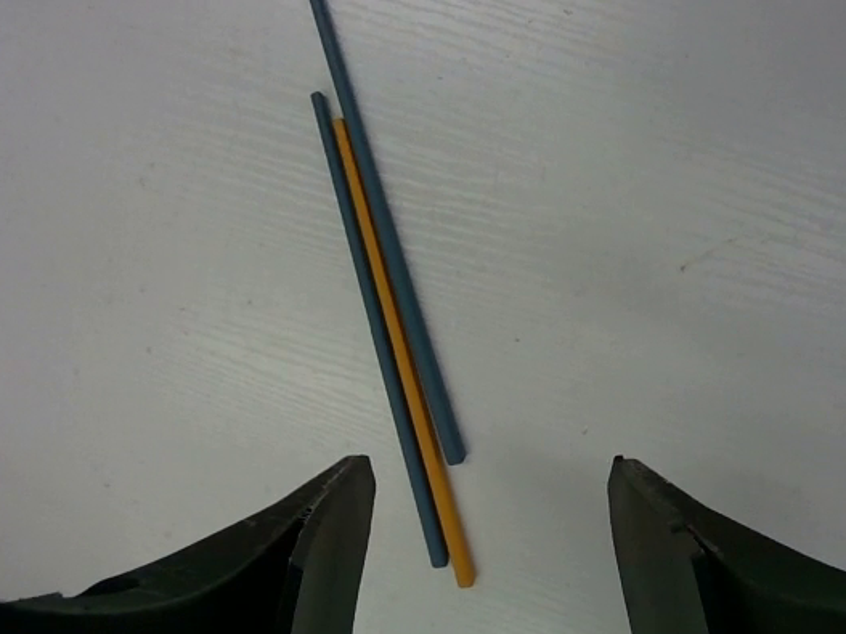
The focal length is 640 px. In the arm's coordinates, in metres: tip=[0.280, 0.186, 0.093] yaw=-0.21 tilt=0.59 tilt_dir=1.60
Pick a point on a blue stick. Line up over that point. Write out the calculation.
Blue stick: pixel (408, 442)
Going straight down, the gripper lands at: (530, 371)
Error right in the image ≈ -0.048 m
Error up in the image ≈ -0.030 m
Image right, in the arm's axes = (cos(yaw), sin(yaw)) = (cos(-0.21), sin(-0.21)) = (0.978, -0.208)
Image up, in the arm's axes = (-sin(yaw), cos(yaw)) = (0.208, 0.978)
Move = error right × image right + error up × image up = -0.048 × (0.978, -0.208) + (-0.030) × (0.208, 0.978) = (-0.053, -0.019) m
Goal = tip + move = (0.280, 0.186) + (-0.053, -0.019) = (0.227, 0.167) m
Distance to move = √((-0.053)² + (-0.019)²) = 0.056 m
Lined up before moving (within 0.02 m)? 0.056 ≥ 0.02, so no
